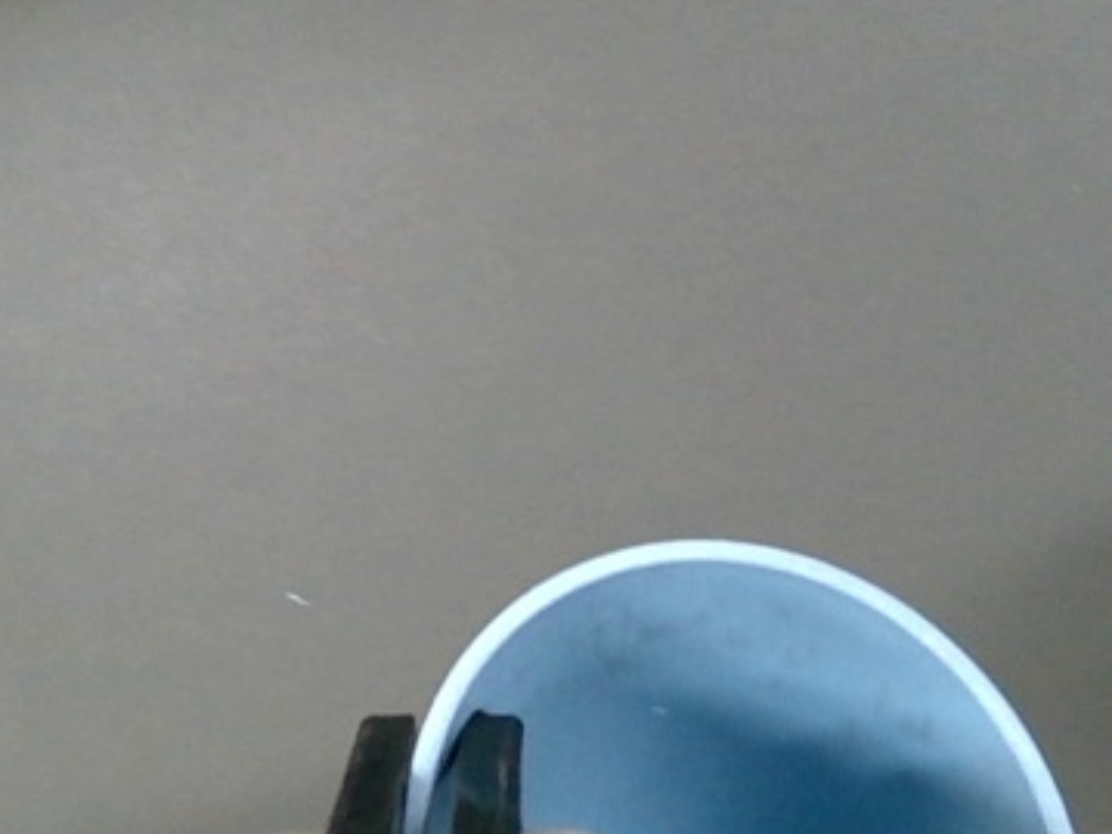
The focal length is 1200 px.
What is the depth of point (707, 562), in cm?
16.4
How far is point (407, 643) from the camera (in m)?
0.481
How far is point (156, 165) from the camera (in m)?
0.490
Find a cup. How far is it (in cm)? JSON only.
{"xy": [757, 792], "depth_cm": 18.6}
